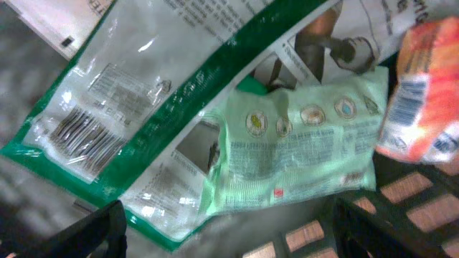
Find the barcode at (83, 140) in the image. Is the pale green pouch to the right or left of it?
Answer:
right
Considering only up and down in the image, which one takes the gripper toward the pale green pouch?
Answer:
up
